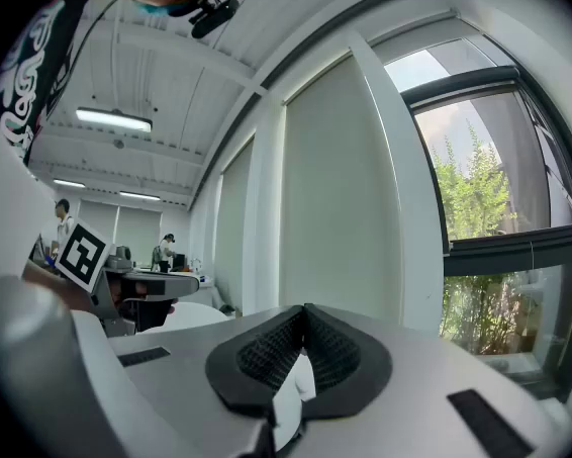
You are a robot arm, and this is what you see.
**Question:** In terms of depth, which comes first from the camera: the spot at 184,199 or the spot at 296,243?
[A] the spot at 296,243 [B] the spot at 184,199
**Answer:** [A]

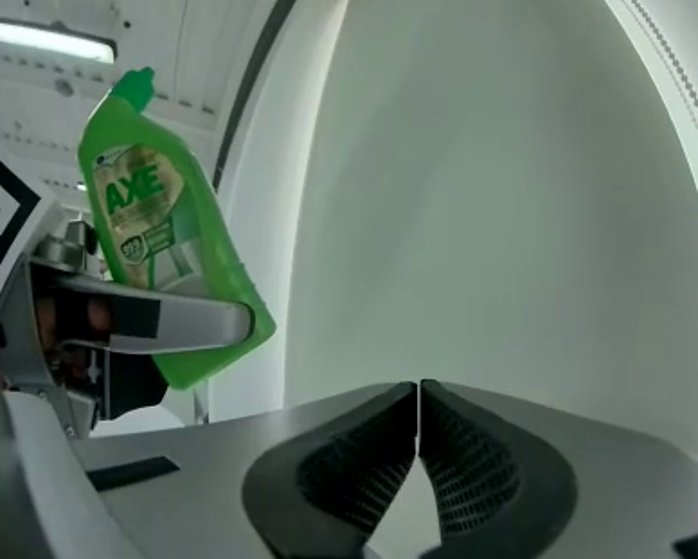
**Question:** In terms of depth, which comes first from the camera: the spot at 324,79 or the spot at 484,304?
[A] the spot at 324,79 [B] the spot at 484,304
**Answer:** [B]

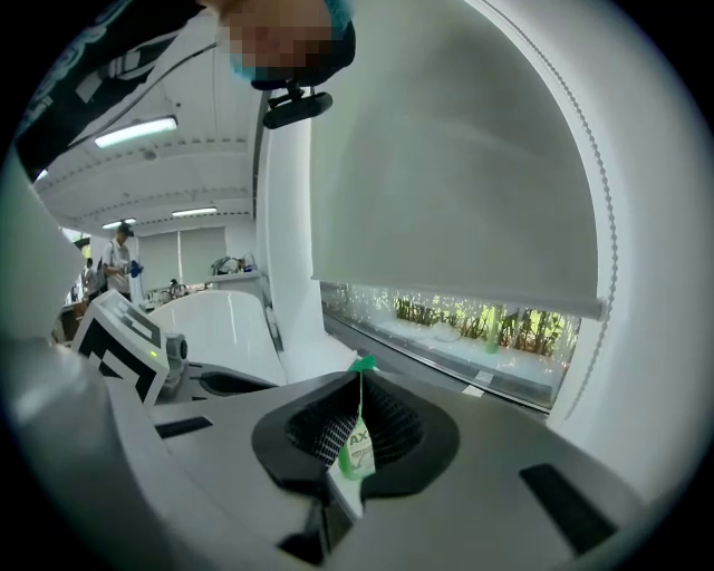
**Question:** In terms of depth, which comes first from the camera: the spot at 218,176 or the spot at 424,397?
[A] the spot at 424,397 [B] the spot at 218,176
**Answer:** [A]

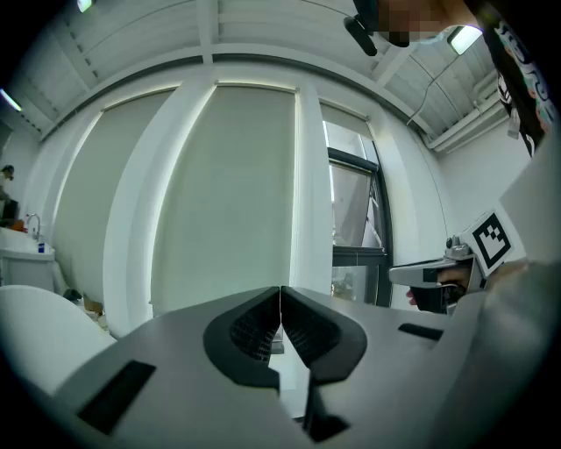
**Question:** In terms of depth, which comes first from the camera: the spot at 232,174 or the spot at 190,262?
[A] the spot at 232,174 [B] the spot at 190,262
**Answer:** [B]

